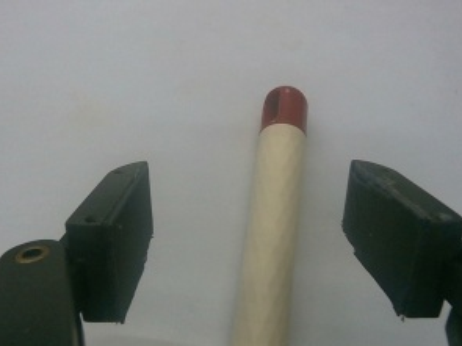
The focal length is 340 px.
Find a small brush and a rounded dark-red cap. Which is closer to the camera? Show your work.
Small brush: pixel (271, 235), depth ≈ 15.3 cm
Rounded dark-red cap: pixel (282, 108), depth ≈ 18.2 cm
Compare the depths: 15.3 < 18.2
Answer: small brush
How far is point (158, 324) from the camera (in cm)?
14.1
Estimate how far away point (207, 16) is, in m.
0.261
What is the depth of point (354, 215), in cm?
9.4
